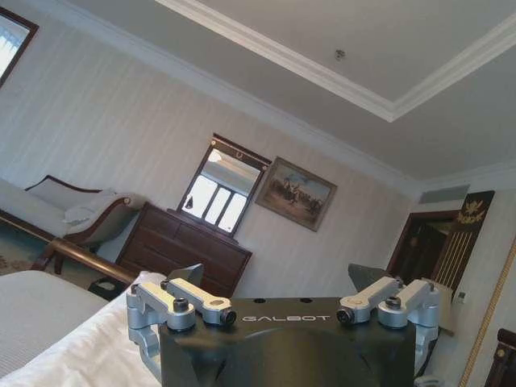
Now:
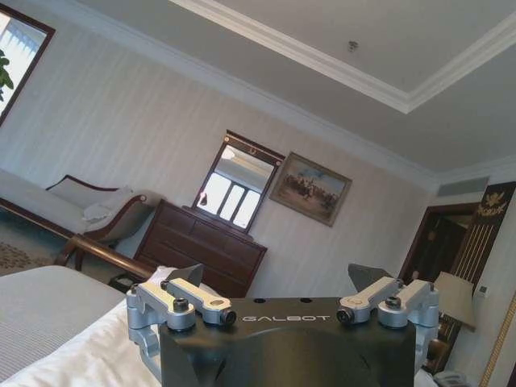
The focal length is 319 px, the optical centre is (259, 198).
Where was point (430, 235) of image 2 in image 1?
[412, 241]
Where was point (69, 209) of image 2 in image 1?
[50, 210]
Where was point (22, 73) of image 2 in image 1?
[3, 69]
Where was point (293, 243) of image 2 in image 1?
[278, 248]
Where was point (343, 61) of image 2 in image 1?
[330, 69]
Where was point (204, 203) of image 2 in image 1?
[189, 206]
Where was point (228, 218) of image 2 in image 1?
[213, 222]
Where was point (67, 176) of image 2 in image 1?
[48, 177]
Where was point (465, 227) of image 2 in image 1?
[445, 234]
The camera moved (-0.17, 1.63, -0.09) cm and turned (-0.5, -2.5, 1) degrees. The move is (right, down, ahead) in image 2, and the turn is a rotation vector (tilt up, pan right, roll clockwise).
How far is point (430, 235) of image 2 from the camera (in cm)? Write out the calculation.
In image 1: (412, 241)
Lens distortion: small
Corrected for the turn = (412, 241) rotated by (0.5, 2.5, -1) degrees = (430, 236)
Shift in y = 236 - 235 = 1 px, too small to triangulate
Depth ≈ 358.1 cm
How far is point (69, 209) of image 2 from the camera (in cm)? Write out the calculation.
In image 1: (50, 210)
Lens distortion: small
Corrected for the turn = (50, 210) rotated by (0.5, 2.5, -1) degrees = (70, 210)
Shift in x = 70 - 69 = 1 px, too small to triangulate
Depth ≈ 307.5 cm
